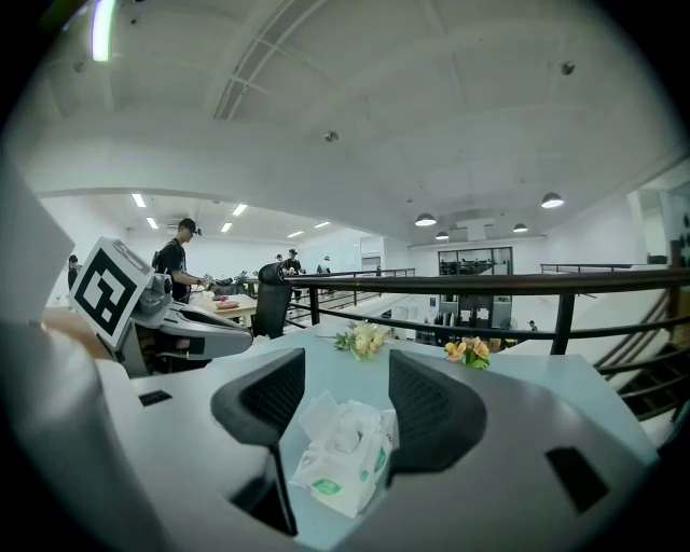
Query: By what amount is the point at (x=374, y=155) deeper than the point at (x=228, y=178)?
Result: 0.99 m.
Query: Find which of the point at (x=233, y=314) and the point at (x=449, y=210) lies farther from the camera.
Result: The point at (x=449, y=210).
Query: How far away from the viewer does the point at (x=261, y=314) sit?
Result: 1.25 m.
